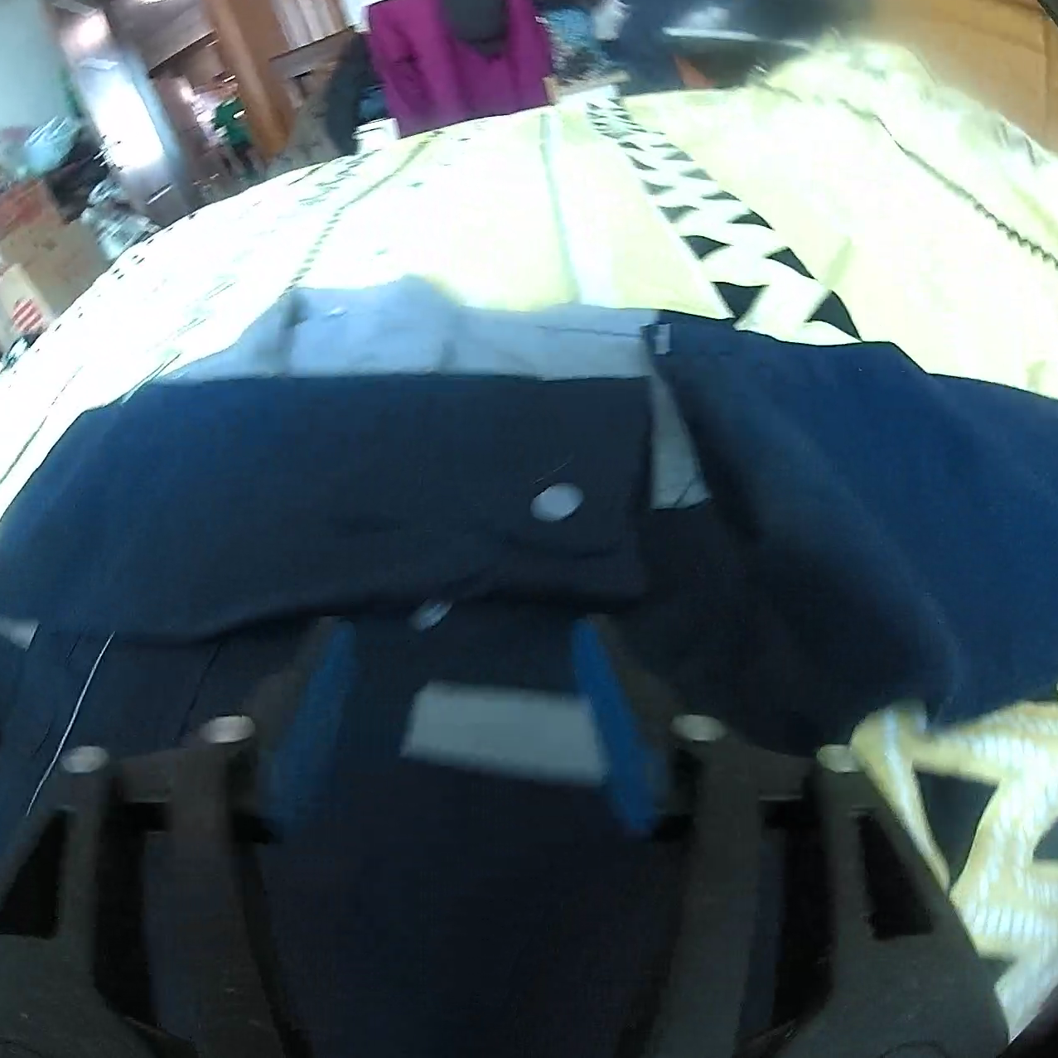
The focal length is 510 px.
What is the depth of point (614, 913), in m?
0.099
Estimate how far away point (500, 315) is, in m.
0.302
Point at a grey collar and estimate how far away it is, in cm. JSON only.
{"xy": [384, 330], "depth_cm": 32.1}
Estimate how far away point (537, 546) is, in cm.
17.2
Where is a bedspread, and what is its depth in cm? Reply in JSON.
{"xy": [839, 229], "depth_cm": 27.7}
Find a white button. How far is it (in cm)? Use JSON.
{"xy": [557, 502], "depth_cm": 18.1}
